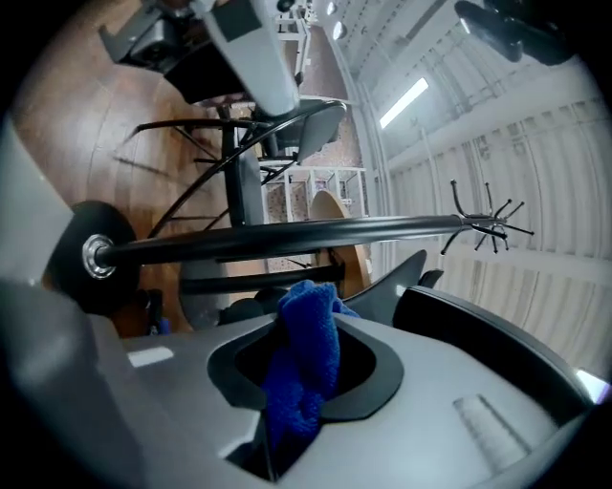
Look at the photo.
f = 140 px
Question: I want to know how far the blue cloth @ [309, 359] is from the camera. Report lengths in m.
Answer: 0.07

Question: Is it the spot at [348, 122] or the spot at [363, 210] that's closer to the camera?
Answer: spot at [363, 210]

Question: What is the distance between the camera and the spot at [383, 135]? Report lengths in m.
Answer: 2.66

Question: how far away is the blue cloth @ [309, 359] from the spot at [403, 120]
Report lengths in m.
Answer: 3.67

